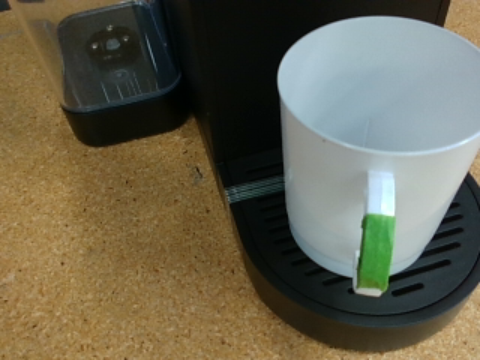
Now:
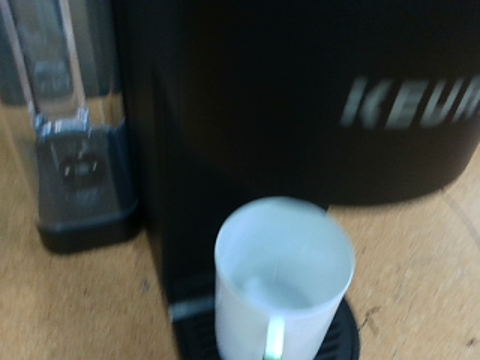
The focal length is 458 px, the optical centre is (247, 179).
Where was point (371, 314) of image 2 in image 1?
out of view
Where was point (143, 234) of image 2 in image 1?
[191, 121]
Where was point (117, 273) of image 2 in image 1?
[163, 162]
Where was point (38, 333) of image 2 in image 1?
[73, 228]
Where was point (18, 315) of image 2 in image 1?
[50, 209]
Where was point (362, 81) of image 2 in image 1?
out of view
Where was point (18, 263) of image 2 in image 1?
[49, 154]
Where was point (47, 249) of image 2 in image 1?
[81, 141]
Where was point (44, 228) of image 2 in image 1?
[72, 109]
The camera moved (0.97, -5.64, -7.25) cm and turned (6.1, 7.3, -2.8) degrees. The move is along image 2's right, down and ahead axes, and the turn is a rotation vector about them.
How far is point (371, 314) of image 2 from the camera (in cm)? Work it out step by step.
Same point in image 1: out of view, so can't triangulate
Depth ~ 34.8 cm
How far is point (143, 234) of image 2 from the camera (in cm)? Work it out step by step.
Same point in image 1: (191, 121)
Lens distortion: small
Without the rotation = (191, 121) rotated by (-6.1, -7.3, 2.8) degrees = (133, 165)
Disparity in y = 165 - 234 = -69 px
Pixels from centre = 165 - 179 = -14 px
Depth = (focal length * move down - pixels from centre * move ahead) / disparity = (458 * (-5.64) - (-14) * (-7.25)) / (-69) = (-2583.12 - 101.5) / (-69) = -2684.62 / (-69) = 38.9 cm
